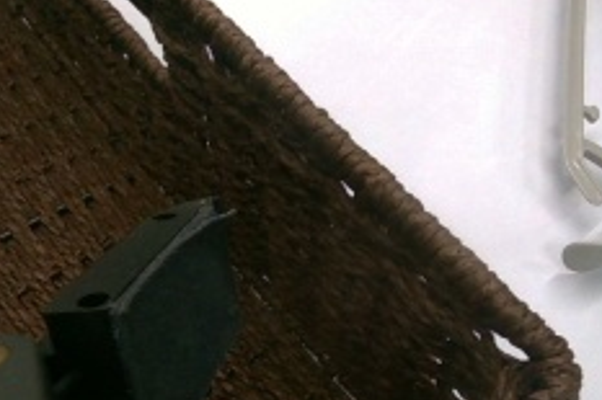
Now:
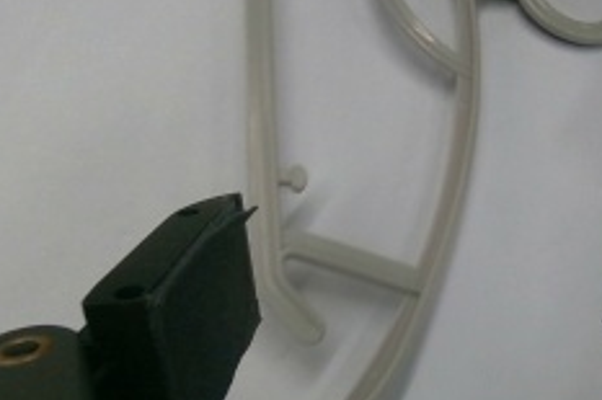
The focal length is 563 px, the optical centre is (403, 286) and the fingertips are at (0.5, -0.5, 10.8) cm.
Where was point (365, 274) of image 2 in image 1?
out of view
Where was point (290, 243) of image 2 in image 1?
[588, 145]
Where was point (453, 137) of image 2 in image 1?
out of view
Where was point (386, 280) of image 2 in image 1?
out of view
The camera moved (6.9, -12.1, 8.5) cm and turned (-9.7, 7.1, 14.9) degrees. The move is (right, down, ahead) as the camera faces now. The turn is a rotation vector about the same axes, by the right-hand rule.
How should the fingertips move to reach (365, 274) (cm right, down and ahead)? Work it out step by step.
Match in image 1: out of view, so can't triangulate
Depth: about 19.1 cm
Right of the camera = (x - centre x) * depth / focal length = (365 - 403) * 19.1 / 563 = -1.3 cm
Down from the camera = (y - centre y) * depth / focal length = (274 - 286) * 19.1 / 563 = -0.4 cm
From the fingertips = (right, down, depth) - fingertips = (-1.3, -0.4, 19.1) - (0.5, -0.5, 10.8) = (-1.8, 0.1, 8.3) cm
Between the fingers? no
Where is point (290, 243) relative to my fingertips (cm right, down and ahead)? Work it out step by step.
Match in image 1: (588, 145)
Lens distortion: small
Corrected for the turn = (588, 145) rotated by (9.7, -7.1, -14.9) degrees = (467, 8)
Shift in y = 8 - 243 = -235 px
Pixels from centre = 8 - 286 = -278 px
Depth = (focal length * move down - pixels from centre * move ahead) / shift = (563 * (-12.1) - (-278) * 8.5) / (-235) = (-6812.3 - (-2363)) / (-235) = -4449.3 / (-235) = 18.9 cm
Right of the camera = (x - centre x) * depth / focal length = (290 - 403) * 18.9 / 563 = -3.8 cm
Down from the camera = (y - centre y) * depth / focal length = (243 - 286) * 18.9 / 563 = -1.4 cm
From the fingertips = (right, down, depth) - fingertips = (-3.8, -1.4, 18.9) - (0.5, -0.5, 10.8) = (-4.3, -0.9, 8.1) cm
Between the fingers? no
